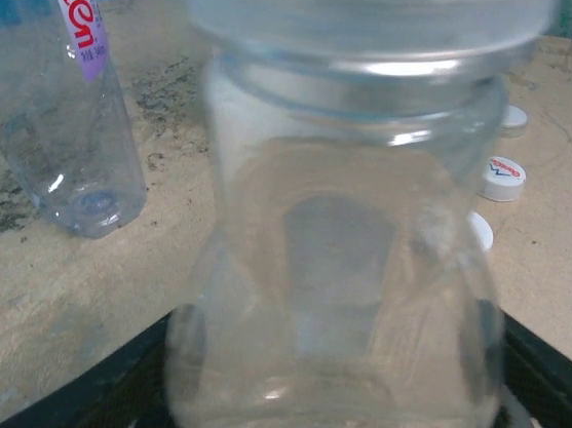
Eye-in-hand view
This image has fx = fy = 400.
Is the labelled bottle at (67, 143) right or left of the gripper's fingertips from this viewpoint?
=> left
Which vertical image direction gets the gripper out of the way of the pink-purple label at (85, 33)?
=> down
Advancing 50 mm: do the gripper fingertips pass the pink-purple label at (85, 33)?
=> No
To get to the labelled bottle at (67, 143), what vertical direction in the photo does the pink-purple label at (85, 33) need to move in?
=> down
To withdraw sideways from the pink-purple label at (85, 33), should the gripper move to the left or to the right?
=> right
Does moving the gripper forward 200 mm result in the fingertips passing the labelled bottle at (67, 143)?
=> Yes
